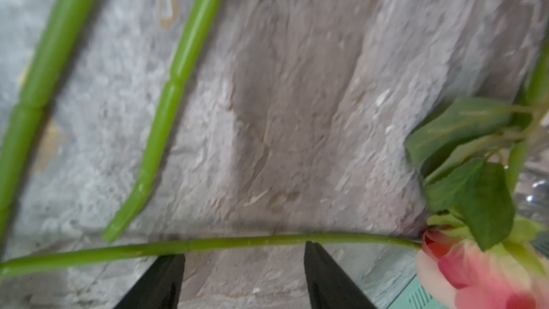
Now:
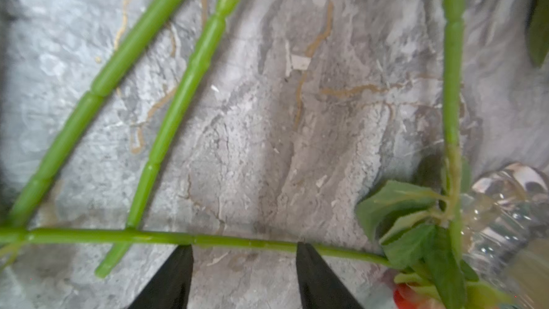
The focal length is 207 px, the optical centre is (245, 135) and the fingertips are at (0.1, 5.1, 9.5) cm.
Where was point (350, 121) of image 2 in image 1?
[431, 10]
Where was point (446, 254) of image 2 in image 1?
[490, 191]
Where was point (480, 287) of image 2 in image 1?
[519, 223]
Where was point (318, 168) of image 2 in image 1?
[382, 78]
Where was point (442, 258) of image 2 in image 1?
[483, 195]
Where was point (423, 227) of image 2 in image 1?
[475, 162]
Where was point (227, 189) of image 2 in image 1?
[278, 100]
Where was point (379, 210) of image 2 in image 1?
[429, 143]
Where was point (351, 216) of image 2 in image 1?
[402, 148]
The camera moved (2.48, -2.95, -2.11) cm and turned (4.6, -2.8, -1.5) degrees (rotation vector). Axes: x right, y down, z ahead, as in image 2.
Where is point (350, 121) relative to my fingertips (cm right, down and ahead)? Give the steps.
Match in image 1: (431, 10)
Lens distortion: small
Without the rotation = (431, 10) rotated by (-4.6, 2.8, 1.5) degrees = (444, 32)
Parallax in x = 444 - 350 = 94 px
Pixels from centre = 444 - 245 = 199 px
Depth = (focal length * move right - pixels from centre * move ahead) / parallax = (207 * 2.48 - 199 * (-2.11)) / 94 = (513.36 - (-419.89)) / 94 = 933.25 / 94 = 9.9 cm
Right of the camera = (x - centre x) * depth / focal length = (350 - 245) * 9.9 / 207 = 5.0 cm
Down from the camera = (y - centre y) * depth / focal length = (121 - 135) * 9.9 / 207 = -0.7 cm
From the fingertips = (right, down, depth) - fingertips = (5.0, -0.7, 9.9) - (0.1, 5.1, 9.5) = (4.9, -5.8, 0.4) cm
Would closing now pinch that exact spot? no
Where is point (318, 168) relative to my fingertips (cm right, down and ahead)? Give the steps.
Match in image 1: (382, 78)
Lens distortion: small
Without the rotation = (382, 78) rotated by (-4.6, 2.8, 1.5) degrees = (396, 98)
Parallax in x = 396 - 318 = 78 px
Pixels from centre = 396 - 245 = 151 px
Depth = (focal length * move right - pixels from centre * move ahead) / parallax = (207 * 2.48 - 151 * (-2.11)) / 78 = (513.36 - (-318.61)) / 78 = 831.97 / 78 = 10.7 cm
Right of the camera = (x - centre x) * depth / focal length = (318 - 245) * 10.7 / 207 = 3.8 cm
Down from the camera = (y - centre y) * depth / focal length = (168 - 135) * 10.7 / 207 = 1.7 cm
From the fingertips = (right, down, depth) - fingertips = (3.8, 1.7, 10.7) - (0.1, 5.1, 9.5) = (3.7, -3.4, 1.2) cm
Would closing now pinch that exact spot? no
